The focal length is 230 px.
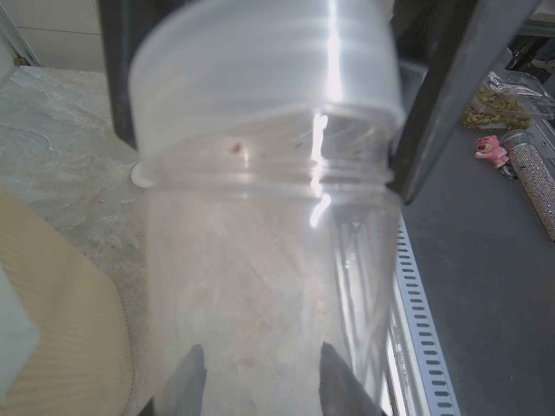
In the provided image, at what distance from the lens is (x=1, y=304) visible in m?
0.084

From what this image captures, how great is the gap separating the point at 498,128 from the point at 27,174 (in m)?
0.973

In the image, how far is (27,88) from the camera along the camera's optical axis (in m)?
0.483

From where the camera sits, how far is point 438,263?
40.5 centimetres

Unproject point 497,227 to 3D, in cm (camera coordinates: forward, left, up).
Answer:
(46.3, -41.0, -3.6)

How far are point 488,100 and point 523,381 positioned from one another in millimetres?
547

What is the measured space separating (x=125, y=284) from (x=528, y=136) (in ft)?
2.603

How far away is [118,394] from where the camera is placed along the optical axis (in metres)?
0.227

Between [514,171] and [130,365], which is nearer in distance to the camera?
[130,365]

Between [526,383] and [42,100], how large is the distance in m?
0.958

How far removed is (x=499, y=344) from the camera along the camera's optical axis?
0.352m

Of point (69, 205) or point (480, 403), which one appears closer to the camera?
point (480, 403)

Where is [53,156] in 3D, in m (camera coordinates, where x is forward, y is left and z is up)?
(0.403, 0.411, 0.088)

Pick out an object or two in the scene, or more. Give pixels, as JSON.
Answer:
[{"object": "tall slim clear jar", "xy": [263, 252]}]

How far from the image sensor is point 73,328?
17.5 cm

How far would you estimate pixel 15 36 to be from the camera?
519 millimetres

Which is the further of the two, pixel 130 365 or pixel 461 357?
pixel 461 357

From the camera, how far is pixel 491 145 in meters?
0.530
